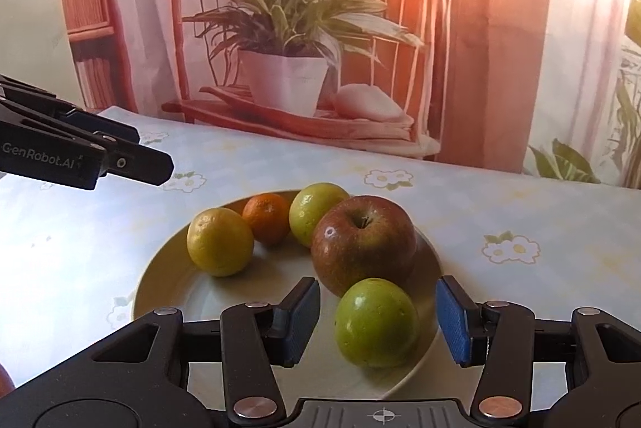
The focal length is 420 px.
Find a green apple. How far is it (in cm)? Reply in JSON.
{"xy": [375, 322], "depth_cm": 19.8}
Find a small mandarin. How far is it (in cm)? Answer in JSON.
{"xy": [266, 216], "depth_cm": 29.0}
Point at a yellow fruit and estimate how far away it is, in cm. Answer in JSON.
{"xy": [220, 240], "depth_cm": 25.6}
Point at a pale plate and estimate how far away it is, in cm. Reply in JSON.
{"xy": [185, 300], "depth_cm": 25.3}
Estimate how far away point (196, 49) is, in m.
0.56
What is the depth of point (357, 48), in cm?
48.4
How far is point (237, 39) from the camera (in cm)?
53.1
